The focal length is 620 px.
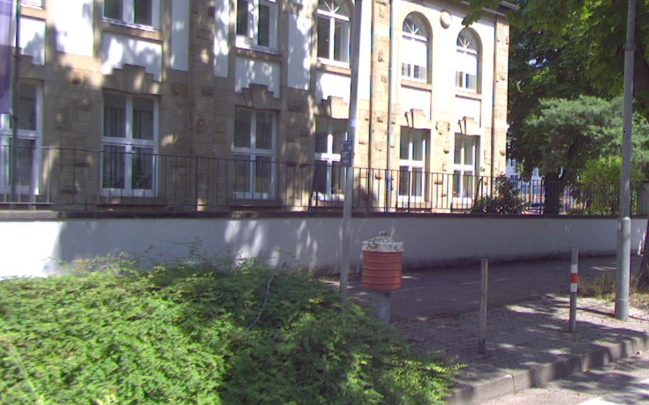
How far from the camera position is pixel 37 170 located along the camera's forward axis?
13497mm

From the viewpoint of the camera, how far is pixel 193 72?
15.0 metres

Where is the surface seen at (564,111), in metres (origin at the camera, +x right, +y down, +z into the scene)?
(9.85, -3.60, 24.44)

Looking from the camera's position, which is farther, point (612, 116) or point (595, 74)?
point (612, 116)

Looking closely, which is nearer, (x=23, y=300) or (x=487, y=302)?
(x=23, y=300)

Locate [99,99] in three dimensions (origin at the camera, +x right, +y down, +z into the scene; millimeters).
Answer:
(-4806, -2136, 13967)

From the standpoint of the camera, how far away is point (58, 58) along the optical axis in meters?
13.5

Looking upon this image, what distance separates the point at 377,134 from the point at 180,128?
5.87 metres

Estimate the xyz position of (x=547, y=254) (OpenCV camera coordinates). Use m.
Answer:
(4.97, 1.12, 13.32)

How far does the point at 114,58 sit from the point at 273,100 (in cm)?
398

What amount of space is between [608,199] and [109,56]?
13.0 m

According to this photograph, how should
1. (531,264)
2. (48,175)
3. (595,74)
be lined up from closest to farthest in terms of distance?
1. (595,74)
2. (531,264)
3. (48,175)

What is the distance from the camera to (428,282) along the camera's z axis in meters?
9.56

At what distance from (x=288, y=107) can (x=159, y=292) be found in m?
12.6

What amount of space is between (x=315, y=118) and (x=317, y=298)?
33.8 ft

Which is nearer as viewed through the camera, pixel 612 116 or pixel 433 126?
pixel 433 126

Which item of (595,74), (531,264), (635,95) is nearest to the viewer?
(635,95)

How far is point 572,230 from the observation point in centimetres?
1381

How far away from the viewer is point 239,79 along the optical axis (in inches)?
624

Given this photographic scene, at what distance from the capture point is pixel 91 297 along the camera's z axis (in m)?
4.07

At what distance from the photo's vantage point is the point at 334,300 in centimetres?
790

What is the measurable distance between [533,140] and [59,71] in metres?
23.3

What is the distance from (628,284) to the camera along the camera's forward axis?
8625mm
